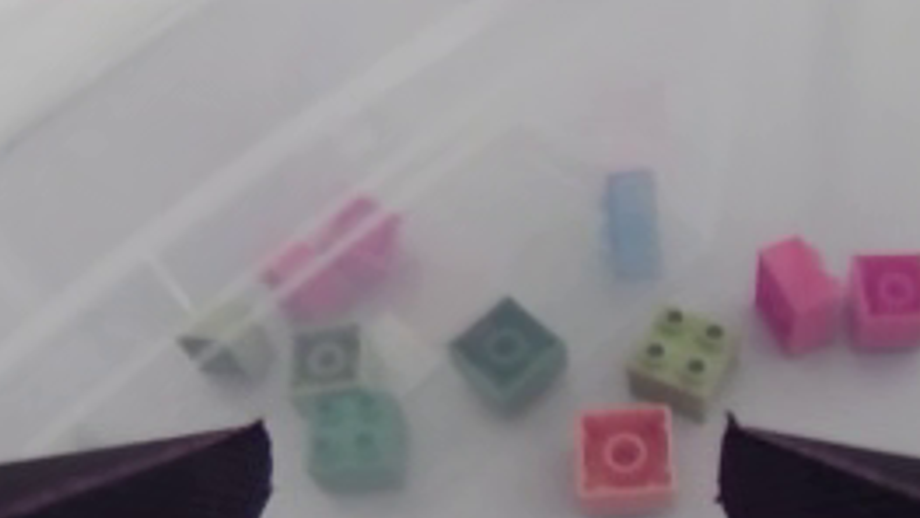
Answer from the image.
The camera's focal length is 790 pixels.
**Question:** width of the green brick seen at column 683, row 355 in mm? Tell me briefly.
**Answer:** 32mm

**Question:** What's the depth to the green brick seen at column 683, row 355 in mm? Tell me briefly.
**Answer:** 276mm.

